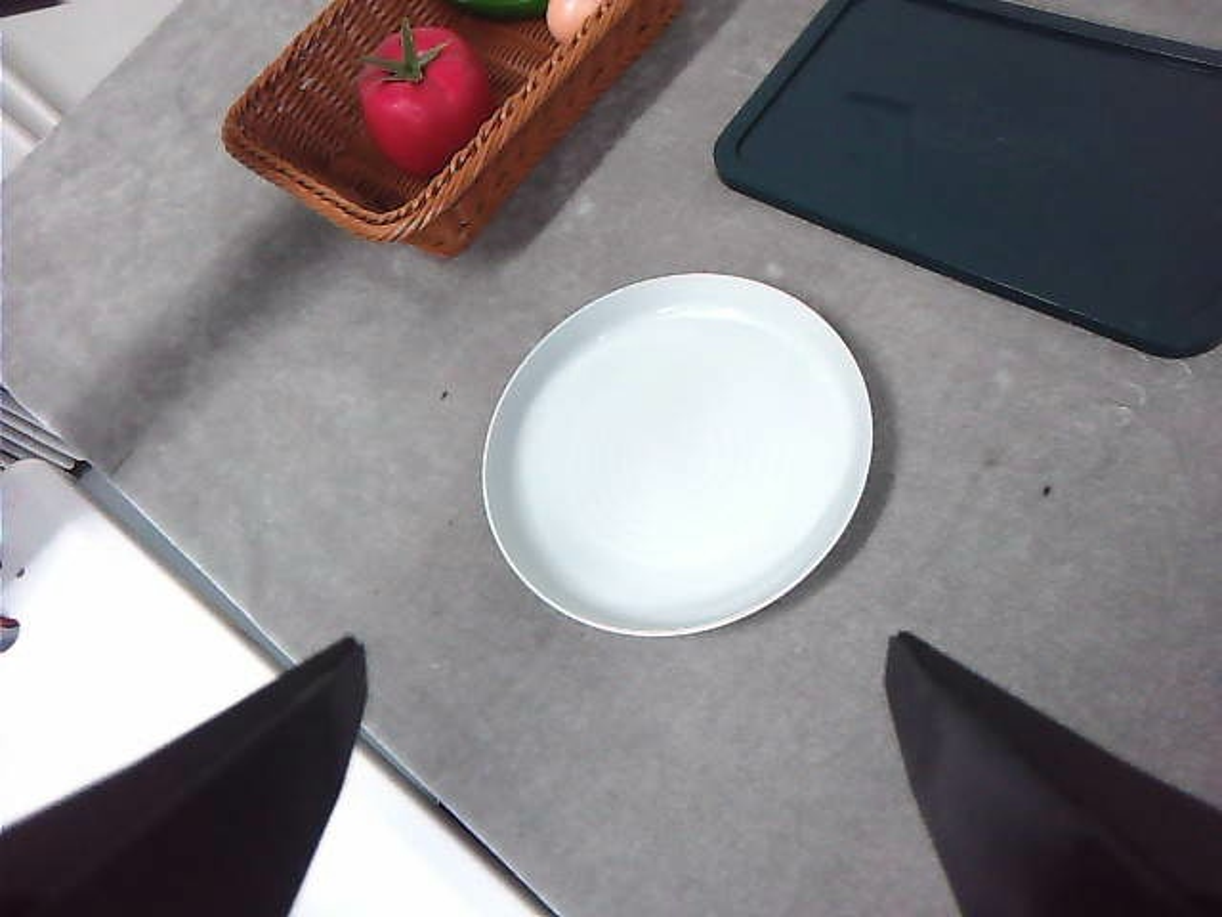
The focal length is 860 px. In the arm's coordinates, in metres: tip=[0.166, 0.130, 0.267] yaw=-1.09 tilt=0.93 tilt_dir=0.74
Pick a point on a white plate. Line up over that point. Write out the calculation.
White plate: pixel (678, 453)
Going straight down, the gripper lands at: (831, 843)
Gap right in the image: about -0.052 m
Gap up in the image: about 0.169 m
Image right, in the arm's axes = (cos(yaw), sin(yaw)) = (cos(-1.09), sin(-1.09)) = (0.462, -0.887)
Image up, in the arm's axes = (-sin(yaw), cos(yaw)) = (0.887, 0.462)
Move = gap right * image right + gap up * image up = -0.052 * (0.462, -0.887) + 0.169 * (0.887, 0.462) = (0.126, 0.124) m
Target = tip + move = (0.166, 0.130) + (0.126, 0.124) = (0.292, 0.254) m
Length of the move = sqrt(0.126^2 + 0.124^2) = 0.177 m
Already lined up (within 0.02 m)? 0.177 >= 0.02, so no
